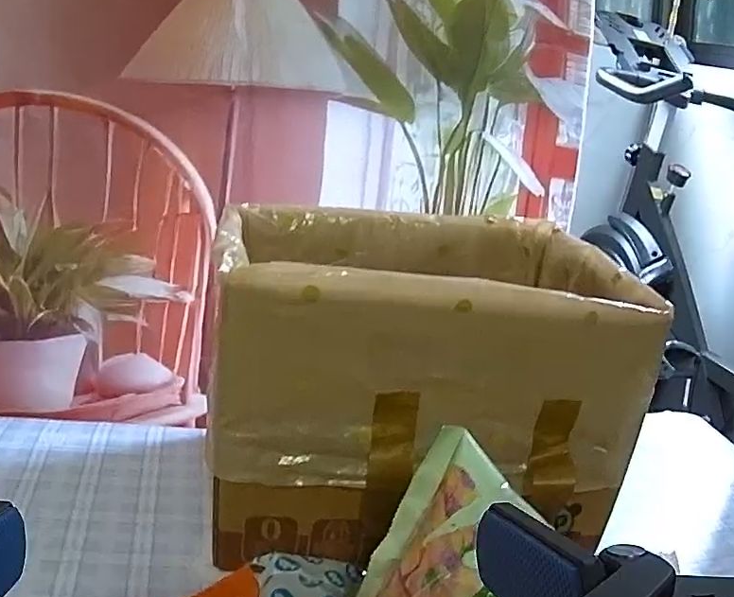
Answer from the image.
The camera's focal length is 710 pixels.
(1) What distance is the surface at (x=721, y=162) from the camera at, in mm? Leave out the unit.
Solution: 1583
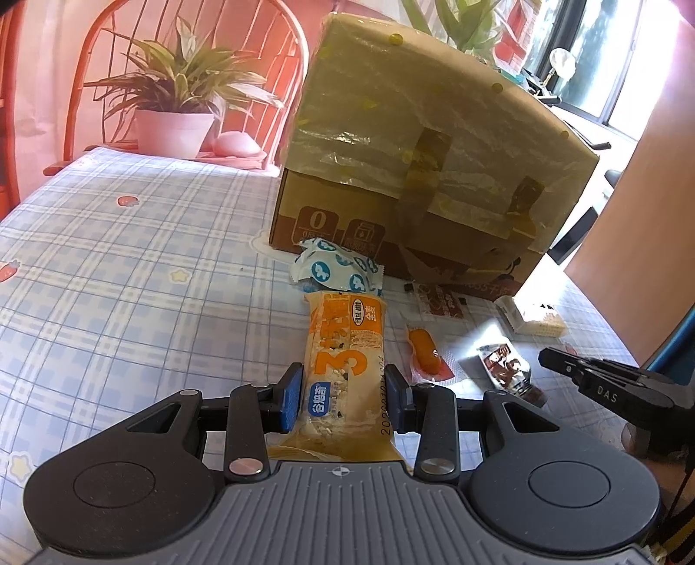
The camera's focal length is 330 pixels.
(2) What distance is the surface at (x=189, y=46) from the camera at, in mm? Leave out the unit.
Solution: 347
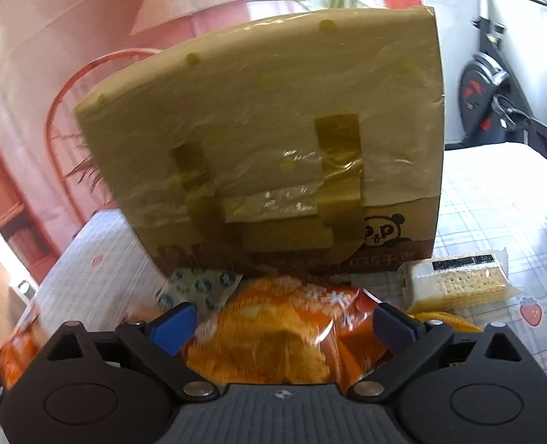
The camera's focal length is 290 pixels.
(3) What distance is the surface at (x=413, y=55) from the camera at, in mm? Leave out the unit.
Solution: 136
